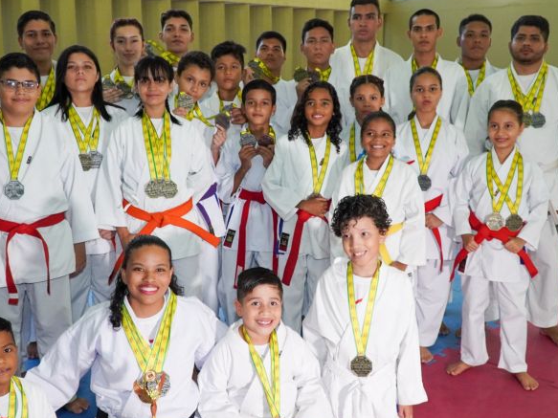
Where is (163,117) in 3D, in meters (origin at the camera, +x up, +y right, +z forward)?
(0.53, -0.66, 3.79)

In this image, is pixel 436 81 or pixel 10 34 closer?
pixel 436 81

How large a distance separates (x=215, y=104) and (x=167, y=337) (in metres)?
2.29

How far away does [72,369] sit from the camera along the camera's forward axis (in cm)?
284

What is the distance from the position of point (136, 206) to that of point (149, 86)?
67 centimetres

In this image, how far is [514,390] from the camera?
3.86 metres

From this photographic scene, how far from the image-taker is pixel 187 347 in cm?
292

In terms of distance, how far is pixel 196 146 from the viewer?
3.87 meters

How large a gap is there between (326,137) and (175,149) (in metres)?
0.98

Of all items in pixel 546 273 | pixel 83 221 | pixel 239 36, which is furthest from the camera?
pixel 239 36

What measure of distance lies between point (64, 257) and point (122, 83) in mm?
1524

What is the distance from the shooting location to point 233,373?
2.92 m

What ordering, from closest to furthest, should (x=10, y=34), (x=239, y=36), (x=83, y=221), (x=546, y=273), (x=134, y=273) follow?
(x=134, y=273) → (x=83, y=221) → (x=546, y=273) → (x=10, y=34) → (x=239, y=36)

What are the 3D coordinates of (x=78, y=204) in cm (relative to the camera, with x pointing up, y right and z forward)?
(3, -107, 356)

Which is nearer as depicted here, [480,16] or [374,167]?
[374,167]

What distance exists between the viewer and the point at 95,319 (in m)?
2.84

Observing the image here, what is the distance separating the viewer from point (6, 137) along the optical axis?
10.9 ft

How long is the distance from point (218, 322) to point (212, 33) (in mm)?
15776

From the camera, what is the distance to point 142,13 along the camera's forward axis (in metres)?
16.4

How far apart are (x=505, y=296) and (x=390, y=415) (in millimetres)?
1298

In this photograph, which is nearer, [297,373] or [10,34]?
[297,373]

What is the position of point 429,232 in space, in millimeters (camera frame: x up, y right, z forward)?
(-159, 996, 4310)

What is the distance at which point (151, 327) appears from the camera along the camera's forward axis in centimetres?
285
